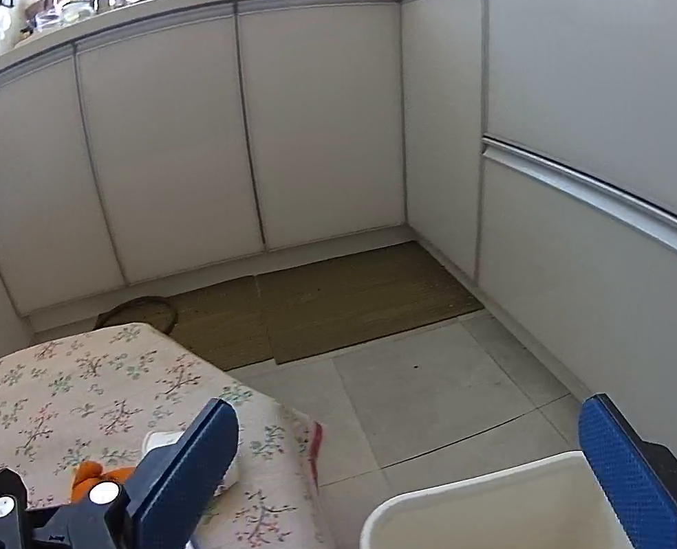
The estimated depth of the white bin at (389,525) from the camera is twenty-nine centimetres.
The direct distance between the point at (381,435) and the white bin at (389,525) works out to thirty-nine centimetres.
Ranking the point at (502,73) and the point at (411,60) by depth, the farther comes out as the point at (411,60).
